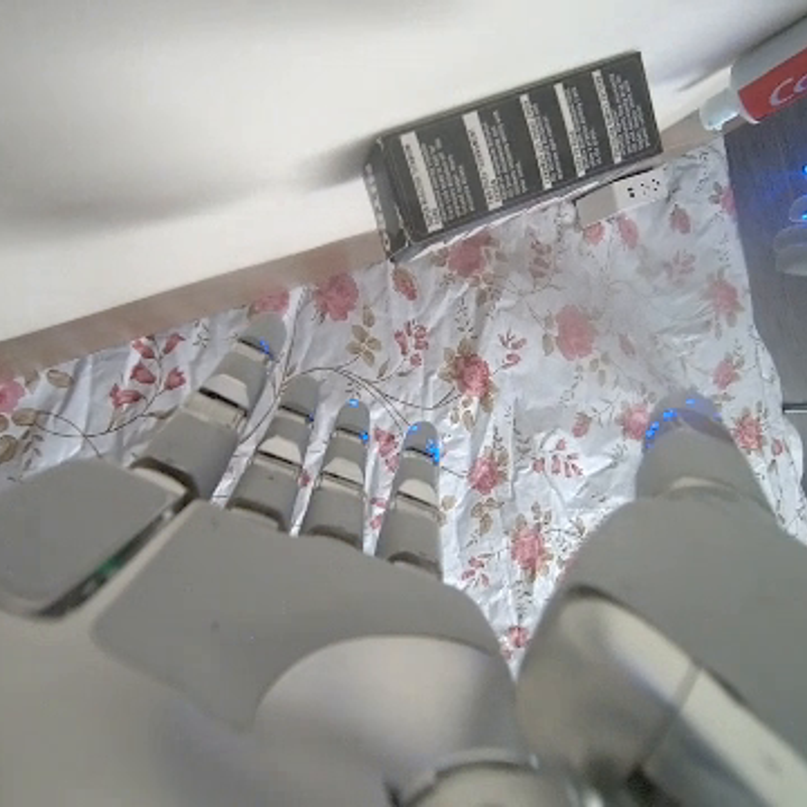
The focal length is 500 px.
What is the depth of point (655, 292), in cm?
90.5
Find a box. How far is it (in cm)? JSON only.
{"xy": [534, 144], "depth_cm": 21.5}
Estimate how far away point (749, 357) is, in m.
0.938
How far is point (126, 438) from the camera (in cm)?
51.7
